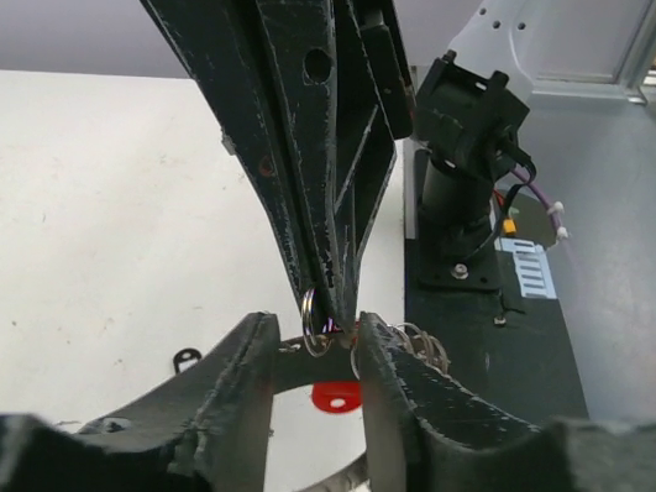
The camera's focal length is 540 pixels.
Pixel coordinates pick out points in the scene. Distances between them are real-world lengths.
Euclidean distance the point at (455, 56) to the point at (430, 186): 11.3cm
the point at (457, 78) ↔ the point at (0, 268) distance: 41.7cm
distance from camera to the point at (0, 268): 46.2cm
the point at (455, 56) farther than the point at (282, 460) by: 7.4cm
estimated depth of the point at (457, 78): 41.8cm
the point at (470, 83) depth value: 41.4cm
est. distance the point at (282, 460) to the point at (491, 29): 34.3cm
